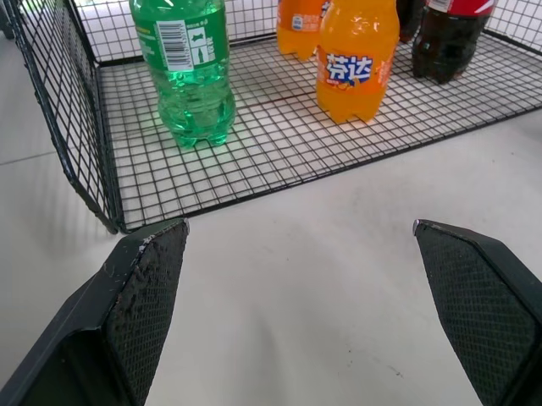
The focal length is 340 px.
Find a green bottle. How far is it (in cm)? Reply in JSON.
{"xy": [183, 34], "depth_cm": 21.7}
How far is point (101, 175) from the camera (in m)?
0.255
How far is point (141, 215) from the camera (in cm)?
23.2
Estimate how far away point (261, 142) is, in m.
0.286
